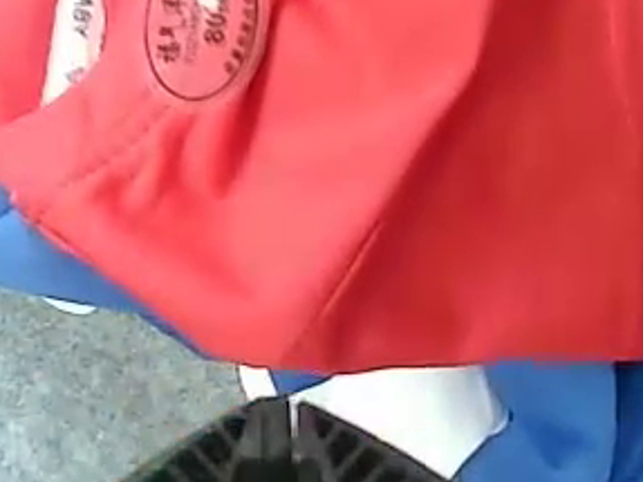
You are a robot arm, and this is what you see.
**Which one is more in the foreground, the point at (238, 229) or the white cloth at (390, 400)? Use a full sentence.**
Looking at the point at (238, 229) and the white cloth at (390, 400), what sits nearer the lens is the point at (238, 229).

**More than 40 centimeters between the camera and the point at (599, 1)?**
No.

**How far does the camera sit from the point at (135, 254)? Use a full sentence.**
The point at (135, 254) lies at roughly 18.1 centimeters from the camera.

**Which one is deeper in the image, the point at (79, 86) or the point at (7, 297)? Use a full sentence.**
Of the point at (7, 297) and the point at (79, 86), the more distant from the viewpoint is the point at (7, 297).

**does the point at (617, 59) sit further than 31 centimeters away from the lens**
No.

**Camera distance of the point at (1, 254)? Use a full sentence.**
From where the picture was taken, the point at (1, 254) is about 22.9 centimeters away.

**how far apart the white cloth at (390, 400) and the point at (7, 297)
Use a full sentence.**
Measured in 3D, the distance from the white cloth at (390, 400) to the point at (7, 297) is 13.5 centimeters.

